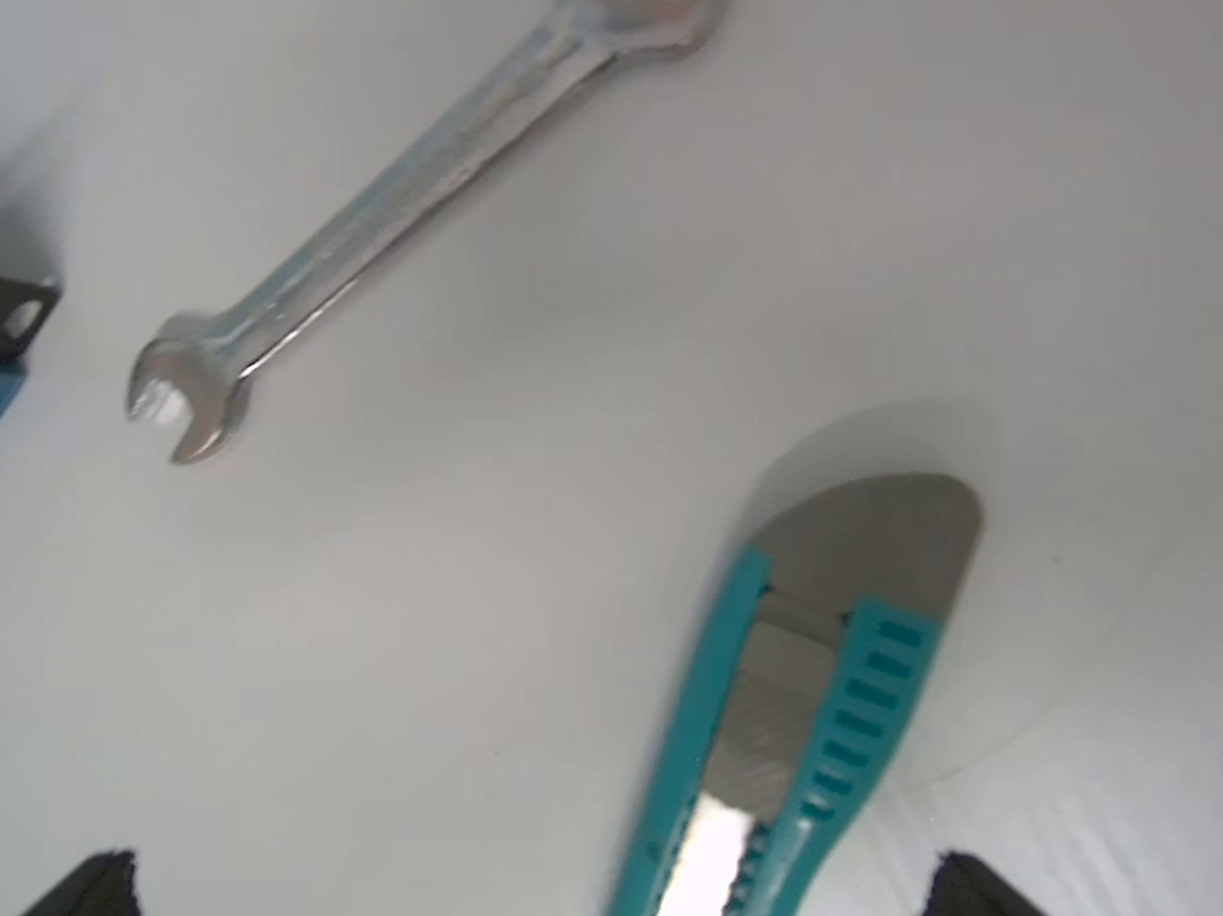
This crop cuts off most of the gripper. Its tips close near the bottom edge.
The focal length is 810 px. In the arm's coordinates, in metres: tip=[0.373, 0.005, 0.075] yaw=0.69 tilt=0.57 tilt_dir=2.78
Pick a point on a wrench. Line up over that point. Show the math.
Wrench: at (427, 160)
Going straight down, the gripper lands at: (631, 734)
Error right in the picture ≈ -0.041 m
Error up in the picture ≈ 0.105 m
Picture right, in the arm's axes = (cos(yaw), sin(yaw)) = (cos(0.69), sin(0.69)) = (0.771, 0.637)
Picture up, in the arm's axes = (-sin(yaw), cos(yaw)) = (-0.637, 0.771)
Move = error right × picture right + error up × picture up = -0.041 × (0.771, 0.637) + 0.105 × (-0.637, 0.771) = (-0.098, 0.055) m
New position = tip + move = (0.373, 0.005) + (-0.098, 0.055) = (0.275, 0.060) m
Distance to move = √((-0.098)² + 0.055²) = 0.112 m
Lined up already (within 0.02 m)? 0.112 ≥ 0.02, so no
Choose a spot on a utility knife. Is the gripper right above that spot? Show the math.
Utility knife: at (764, 785)
Going straight down, the gripper lands at: (631, 734)
Error right in the picture ≈ 0.025 m
Error up in the picture ≈ -0.001 m
Picture right, in the arm's axes = (cos(yaw), sin(yaw)) = (cos(0.69), sin(0.69)) = (0.771, 0.637)
Picture up, in the arm's axes = (-sin(yaw), cos(yaw)) = (-0.637, 0.771)
Move = error right × picture right + error up × picture up = 0.025 × (0.771, 0.637) + (-0.001) × (-0.637, 0.771) = (0.020, 0.015) m
New position = tip + move = (0.373, 0.005) + (0.020, 0.015) = (0.393, 0.020) m
Distance to move = √(0.020² + 0.015²) = 0.025 m
Lined up (within 0.02 m)? 0.025 ≥ 0.02, so no
